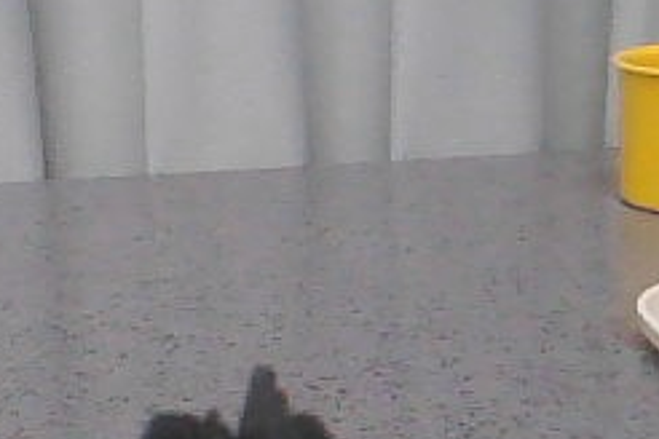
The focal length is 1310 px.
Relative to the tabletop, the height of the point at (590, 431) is 0 cm.
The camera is 17 cm above the tabletop.
